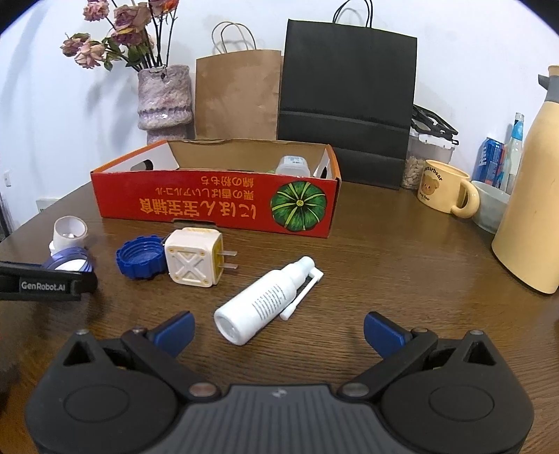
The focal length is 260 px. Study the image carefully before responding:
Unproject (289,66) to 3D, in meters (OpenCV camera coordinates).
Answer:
(0.017, -0.344, 0.392)

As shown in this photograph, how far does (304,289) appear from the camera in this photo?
0.672ft

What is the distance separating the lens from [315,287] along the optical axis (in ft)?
0.72

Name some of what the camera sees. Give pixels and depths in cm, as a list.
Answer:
- white spray bottle [260,304]: 16.7 cm

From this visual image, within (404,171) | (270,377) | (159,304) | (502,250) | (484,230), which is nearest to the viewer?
(270,377)

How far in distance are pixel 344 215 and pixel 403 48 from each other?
0.35m

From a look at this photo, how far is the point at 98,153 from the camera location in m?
0.66

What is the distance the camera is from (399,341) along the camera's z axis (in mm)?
92

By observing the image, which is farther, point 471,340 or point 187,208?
point 187,208

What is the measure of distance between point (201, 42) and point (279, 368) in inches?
27.04

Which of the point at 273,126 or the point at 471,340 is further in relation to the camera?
the point at 273,126

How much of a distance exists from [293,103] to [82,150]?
0.76 m

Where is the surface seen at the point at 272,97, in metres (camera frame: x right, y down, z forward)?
(-0.017, -0.319, 0.467)

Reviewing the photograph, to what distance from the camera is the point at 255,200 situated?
0.27m

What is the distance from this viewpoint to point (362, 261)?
0.846 feet

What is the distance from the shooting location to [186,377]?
0.06m

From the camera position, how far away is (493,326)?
7.03 inches
